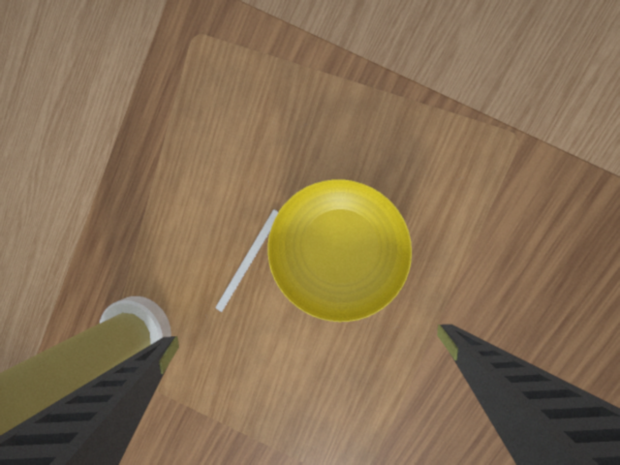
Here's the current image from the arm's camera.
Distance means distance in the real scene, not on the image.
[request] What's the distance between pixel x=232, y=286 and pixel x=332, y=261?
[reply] 12.6 centimetres.
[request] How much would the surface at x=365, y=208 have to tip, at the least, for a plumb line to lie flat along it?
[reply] 58°.
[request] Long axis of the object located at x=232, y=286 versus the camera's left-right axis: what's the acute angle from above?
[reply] 58°.
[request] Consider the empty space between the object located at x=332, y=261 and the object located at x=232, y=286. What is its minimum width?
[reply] 2.0 centimetres.
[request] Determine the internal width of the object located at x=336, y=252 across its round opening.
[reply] 14.1 centimetres.
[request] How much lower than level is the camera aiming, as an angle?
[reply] 78°.
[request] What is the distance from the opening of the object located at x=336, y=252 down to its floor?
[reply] 3.8 centimetres.
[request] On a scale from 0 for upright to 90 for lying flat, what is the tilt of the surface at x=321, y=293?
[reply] 54°.
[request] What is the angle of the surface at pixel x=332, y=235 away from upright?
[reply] 90°.
